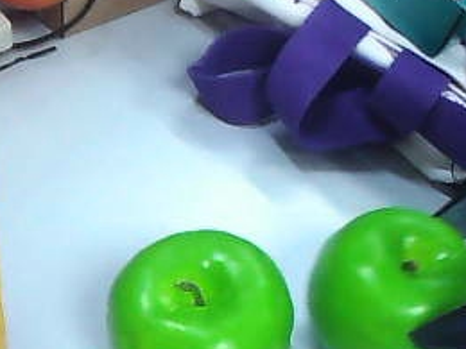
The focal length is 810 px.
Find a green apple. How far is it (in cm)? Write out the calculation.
Position in the image: (199, 312)
Opposite edges: (108, 323), (291, 323)
Span in the image = 291 - 108 = 183 px
Real span ~ 7.4 cm
Depth = focal length * real span / span in the image = 810 * 7.4 / 183 = 32.8 cm
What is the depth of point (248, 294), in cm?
33.1
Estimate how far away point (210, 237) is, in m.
0.347
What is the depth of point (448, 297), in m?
0.346
